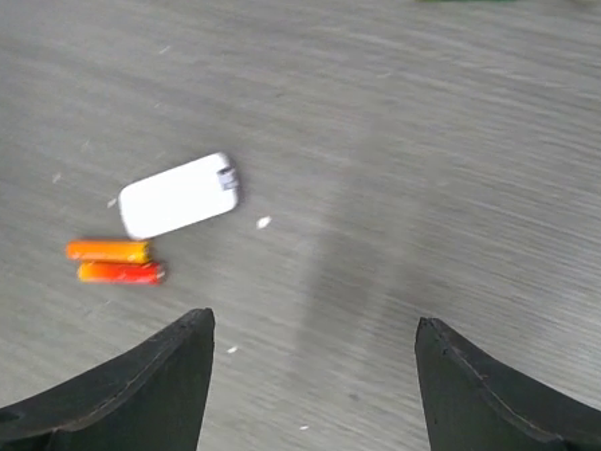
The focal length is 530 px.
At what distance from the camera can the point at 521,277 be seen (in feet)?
0.69

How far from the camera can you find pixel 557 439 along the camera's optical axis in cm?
6.0

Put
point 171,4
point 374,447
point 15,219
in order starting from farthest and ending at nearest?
1. point 15,219
2. point 171,4
3. point 374,447

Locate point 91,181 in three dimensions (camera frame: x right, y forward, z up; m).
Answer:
(-0.104, 0.267, 0.021)

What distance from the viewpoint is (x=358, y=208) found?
0.23 metres

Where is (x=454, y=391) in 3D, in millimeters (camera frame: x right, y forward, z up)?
(31, 103, -34)

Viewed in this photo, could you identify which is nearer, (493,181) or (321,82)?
(493,181)

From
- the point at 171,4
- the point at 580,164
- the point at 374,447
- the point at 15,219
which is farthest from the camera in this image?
the point at 15,219

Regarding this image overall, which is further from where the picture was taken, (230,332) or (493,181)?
(230,332)

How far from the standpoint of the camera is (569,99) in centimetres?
20.8

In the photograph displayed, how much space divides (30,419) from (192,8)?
221 mm

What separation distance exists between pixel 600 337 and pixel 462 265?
0.06m

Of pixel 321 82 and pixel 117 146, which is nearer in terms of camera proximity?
pixel 321 82

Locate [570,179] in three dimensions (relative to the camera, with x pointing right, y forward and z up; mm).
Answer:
(109, 207, 19)

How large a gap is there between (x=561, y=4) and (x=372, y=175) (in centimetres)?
10.0

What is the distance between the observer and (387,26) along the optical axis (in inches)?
8.98

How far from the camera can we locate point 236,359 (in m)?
0.25

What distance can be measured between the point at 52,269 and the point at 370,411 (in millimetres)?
176

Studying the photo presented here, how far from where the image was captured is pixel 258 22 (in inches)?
9.61

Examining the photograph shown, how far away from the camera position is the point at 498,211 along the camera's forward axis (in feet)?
0.70

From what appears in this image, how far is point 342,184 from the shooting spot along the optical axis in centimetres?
23.3

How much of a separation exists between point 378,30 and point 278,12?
0.153ft

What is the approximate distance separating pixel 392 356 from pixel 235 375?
75 mm
